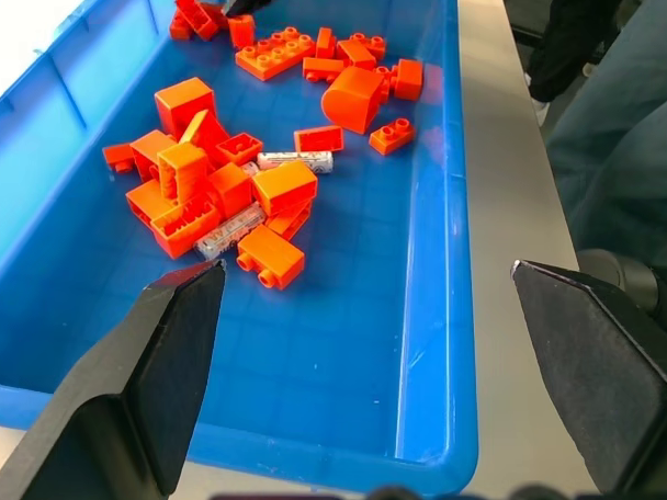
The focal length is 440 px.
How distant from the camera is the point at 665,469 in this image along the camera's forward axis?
0.187 feet

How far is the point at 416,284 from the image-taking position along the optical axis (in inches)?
8.57

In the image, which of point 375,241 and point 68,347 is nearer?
point 68,347

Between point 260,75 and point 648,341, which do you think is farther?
point 260,75

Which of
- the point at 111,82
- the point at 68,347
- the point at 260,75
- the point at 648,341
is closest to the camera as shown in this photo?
the point at 648,341

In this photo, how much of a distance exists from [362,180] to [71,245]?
0.165 metres

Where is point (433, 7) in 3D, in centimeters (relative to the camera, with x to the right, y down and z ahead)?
(7.6, -18.5, 32.8)

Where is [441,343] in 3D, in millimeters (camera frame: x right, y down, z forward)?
(39, 34, 157)

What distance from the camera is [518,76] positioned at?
0.372 metres

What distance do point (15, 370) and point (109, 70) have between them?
18.6 centimetres

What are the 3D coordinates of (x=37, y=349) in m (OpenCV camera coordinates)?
(-0.130, 0.044, 0.189)

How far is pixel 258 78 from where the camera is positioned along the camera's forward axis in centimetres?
31.9

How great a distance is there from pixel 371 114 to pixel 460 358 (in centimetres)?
19.3

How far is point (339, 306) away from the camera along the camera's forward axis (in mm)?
219

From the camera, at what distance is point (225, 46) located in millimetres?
337

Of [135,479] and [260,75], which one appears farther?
[260,75]

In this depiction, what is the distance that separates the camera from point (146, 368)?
0.062 m

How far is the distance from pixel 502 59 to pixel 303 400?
0.347m

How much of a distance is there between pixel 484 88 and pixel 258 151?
20.2 cm

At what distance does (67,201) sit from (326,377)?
168mm

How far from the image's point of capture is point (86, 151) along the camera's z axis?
0.253 m

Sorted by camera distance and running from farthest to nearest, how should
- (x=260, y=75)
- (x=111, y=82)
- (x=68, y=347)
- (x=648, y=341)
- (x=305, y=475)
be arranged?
1. (x=260, y=75)
2. (x=111, y=82)
3. (x=68, y=347)
4. (x=305, y=475)
5. (x=648, y=341)

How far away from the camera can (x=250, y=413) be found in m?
0.185
